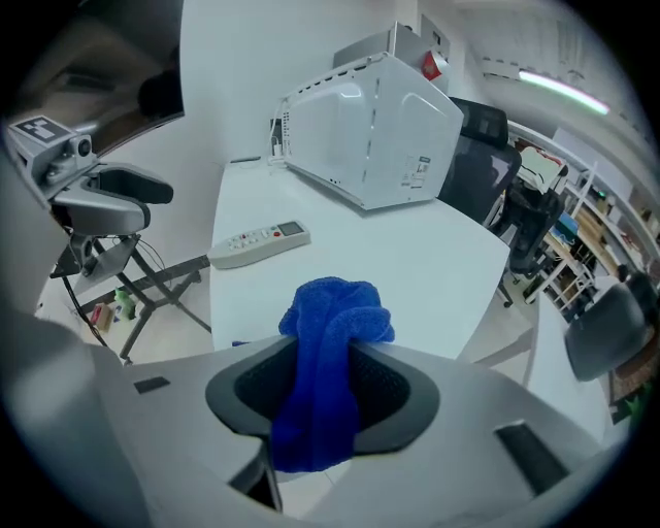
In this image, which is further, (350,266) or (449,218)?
(449,218)

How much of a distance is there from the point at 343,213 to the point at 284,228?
0.133 m

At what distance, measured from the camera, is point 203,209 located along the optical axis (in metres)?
0.858

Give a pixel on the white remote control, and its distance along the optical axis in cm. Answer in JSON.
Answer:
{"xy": [258, 243], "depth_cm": 17.6}

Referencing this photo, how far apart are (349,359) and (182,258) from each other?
139.6 cm

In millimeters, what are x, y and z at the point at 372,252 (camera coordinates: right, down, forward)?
(65, -14, 216)

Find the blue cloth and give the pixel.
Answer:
(332, 310)

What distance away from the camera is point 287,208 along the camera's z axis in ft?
0.975

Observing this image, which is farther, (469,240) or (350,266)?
(469,240)

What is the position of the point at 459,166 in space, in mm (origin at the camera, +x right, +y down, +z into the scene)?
(594, -428, 506)

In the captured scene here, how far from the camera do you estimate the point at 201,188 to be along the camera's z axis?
77.3cm

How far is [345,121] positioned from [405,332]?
29.7cm

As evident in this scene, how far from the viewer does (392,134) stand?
0.183m

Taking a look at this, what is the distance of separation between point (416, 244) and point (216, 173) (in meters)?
1.115

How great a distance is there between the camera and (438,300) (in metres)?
0.161

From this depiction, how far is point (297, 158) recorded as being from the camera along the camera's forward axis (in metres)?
0.399

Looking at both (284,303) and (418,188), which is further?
(418,188)

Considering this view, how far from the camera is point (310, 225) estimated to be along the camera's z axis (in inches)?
10.05

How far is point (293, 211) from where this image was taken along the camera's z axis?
287 mm
